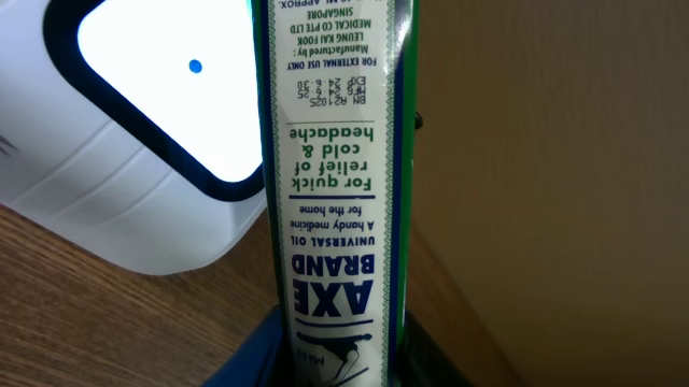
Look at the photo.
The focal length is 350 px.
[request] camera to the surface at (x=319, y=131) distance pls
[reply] ~7 cm
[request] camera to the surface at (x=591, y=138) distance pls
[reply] ~22 cm
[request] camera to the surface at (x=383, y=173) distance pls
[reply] ~7 cm
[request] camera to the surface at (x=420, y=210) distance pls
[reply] ~35 cm
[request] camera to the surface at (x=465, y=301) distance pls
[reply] ~47 cm
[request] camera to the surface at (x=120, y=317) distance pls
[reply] ~15 cm
